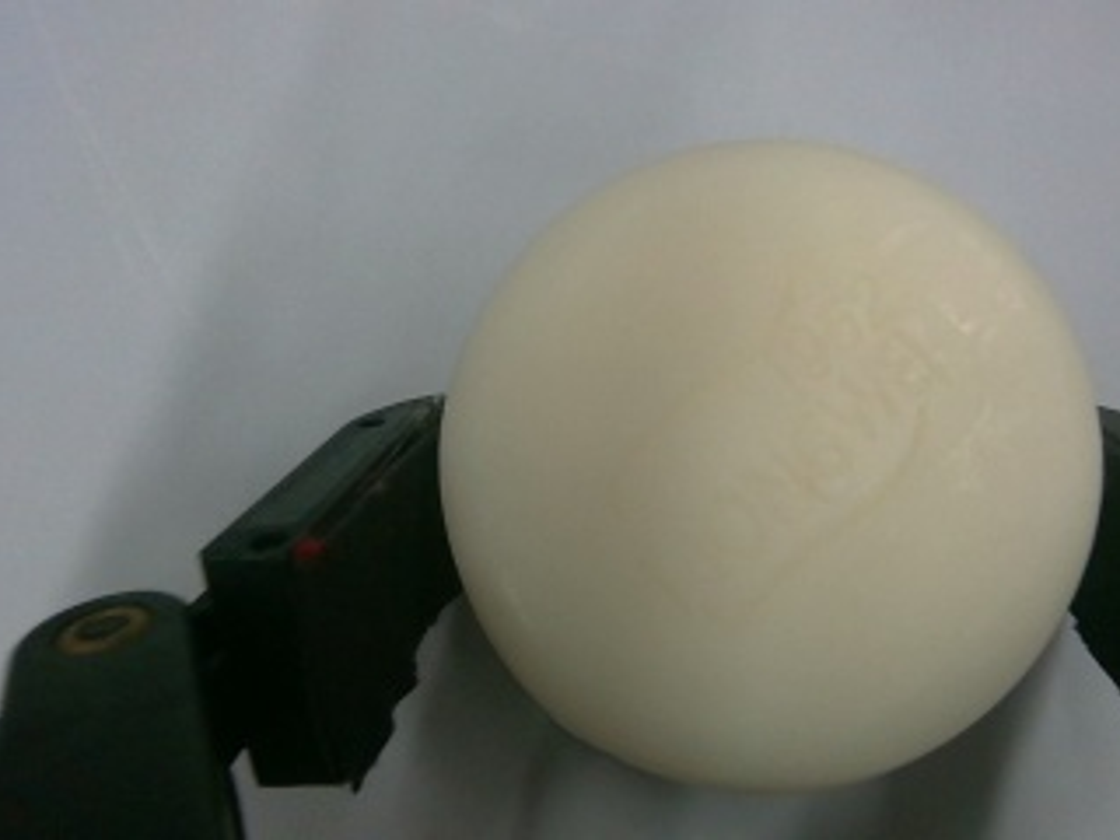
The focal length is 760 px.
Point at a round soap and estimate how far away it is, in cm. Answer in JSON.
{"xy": [771, 418], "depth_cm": 7.0}
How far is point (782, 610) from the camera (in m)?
0.07
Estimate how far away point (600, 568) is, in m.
0.07
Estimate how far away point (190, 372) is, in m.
0.11
